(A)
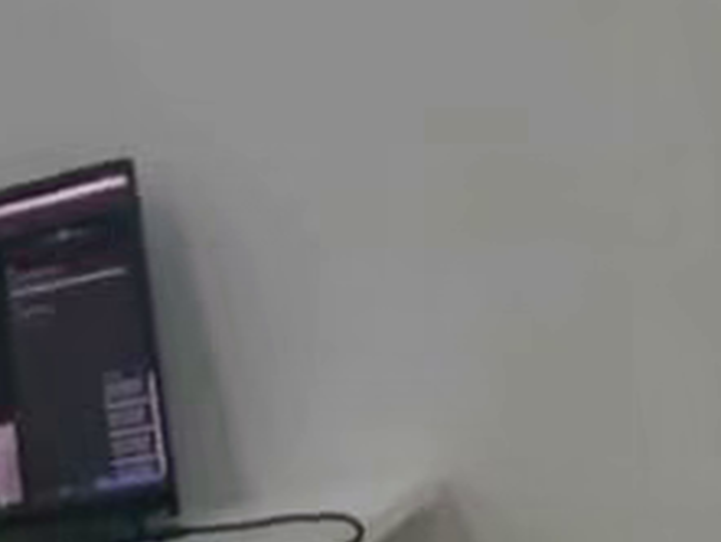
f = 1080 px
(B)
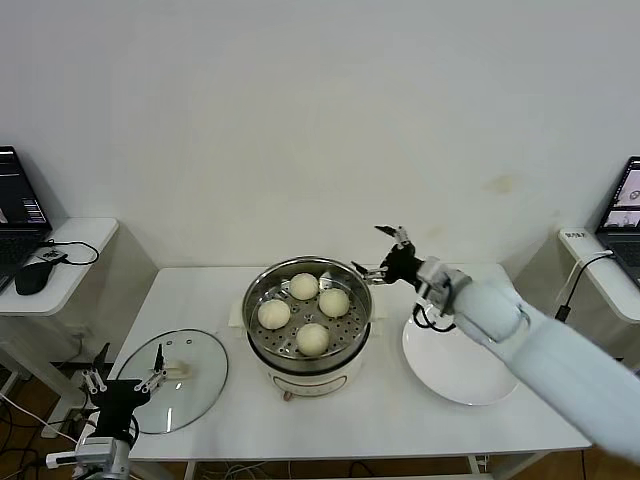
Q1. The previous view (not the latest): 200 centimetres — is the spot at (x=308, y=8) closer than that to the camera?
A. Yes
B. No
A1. A

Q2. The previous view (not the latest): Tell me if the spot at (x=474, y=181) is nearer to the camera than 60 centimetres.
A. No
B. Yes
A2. A

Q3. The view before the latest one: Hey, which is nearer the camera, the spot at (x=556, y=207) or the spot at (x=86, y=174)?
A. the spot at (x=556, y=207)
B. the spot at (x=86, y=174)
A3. A

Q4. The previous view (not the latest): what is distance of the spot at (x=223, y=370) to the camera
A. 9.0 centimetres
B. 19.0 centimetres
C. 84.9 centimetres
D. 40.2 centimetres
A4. C

